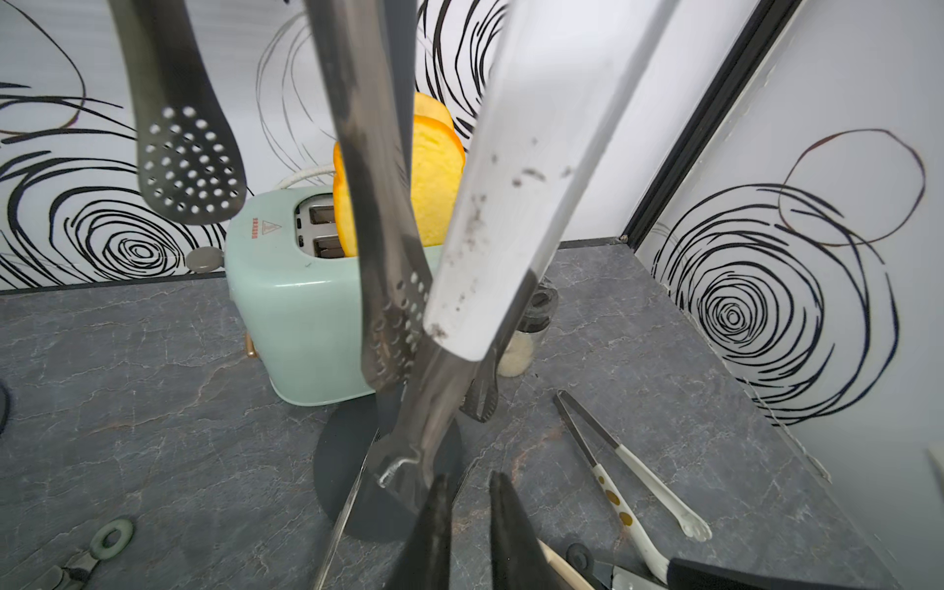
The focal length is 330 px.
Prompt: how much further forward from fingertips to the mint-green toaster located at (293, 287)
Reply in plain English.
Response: Measured along the approach axis, the fingertips are short of the mint-green toaster located at (293, 287) by 0.147 m.

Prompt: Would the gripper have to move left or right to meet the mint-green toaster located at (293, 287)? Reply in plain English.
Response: The mint-green toaster located at (293, 287) is positioned to the gripper's left.

